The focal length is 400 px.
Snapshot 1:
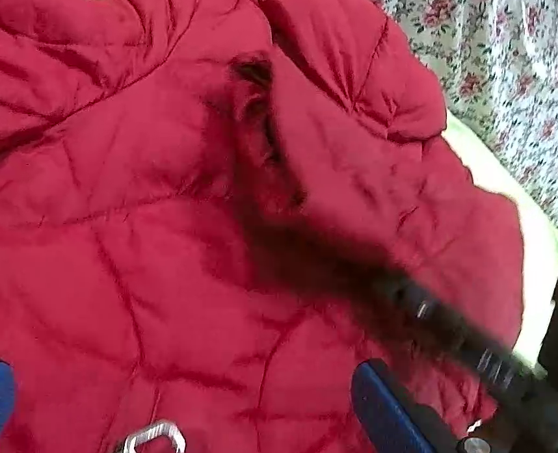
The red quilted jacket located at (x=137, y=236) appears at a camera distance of 16.8cm.
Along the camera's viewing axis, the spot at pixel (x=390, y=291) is 22.4cm out.
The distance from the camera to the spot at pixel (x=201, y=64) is 22.9cm.
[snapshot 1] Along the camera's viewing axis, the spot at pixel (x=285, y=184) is 19.1cm out.
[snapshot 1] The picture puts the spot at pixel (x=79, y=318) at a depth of 13.6cm.
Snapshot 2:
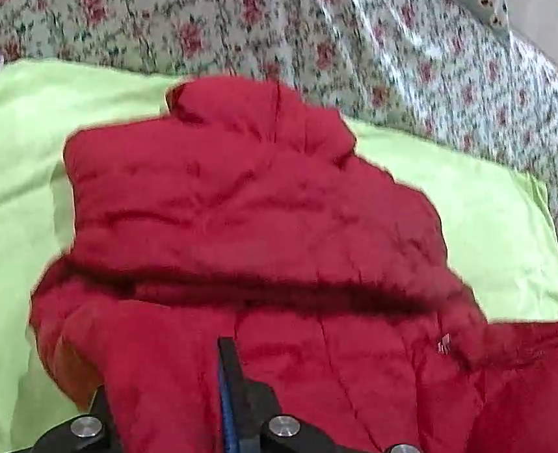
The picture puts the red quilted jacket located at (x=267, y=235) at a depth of 33.3cm.
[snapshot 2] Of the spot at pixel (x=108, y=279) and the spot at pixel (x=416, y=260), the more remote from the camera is the spot at pixel (x=416, y=260).
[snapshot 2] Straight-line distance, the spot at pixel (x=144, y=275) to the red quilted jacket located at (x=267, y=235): 10.6cm.
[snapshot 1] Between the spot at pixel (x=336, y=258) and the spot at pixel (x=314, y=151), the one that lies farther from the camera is the spot at pixel (x=336, y=258).
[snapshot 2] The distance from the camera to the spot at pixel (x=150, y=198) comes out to 31.0cm.
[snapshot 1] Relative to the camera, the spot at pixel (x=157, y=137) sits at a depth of 19.1cm.
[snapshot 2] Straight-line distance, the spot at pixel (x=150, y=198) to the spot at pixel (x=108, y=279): 7.5cm.
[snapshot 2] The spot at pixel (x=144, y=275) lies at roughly 28.1cm from the camera.
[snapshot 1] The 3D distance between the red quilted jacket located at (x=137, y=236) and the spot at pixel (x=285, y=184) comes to 7.3cm.
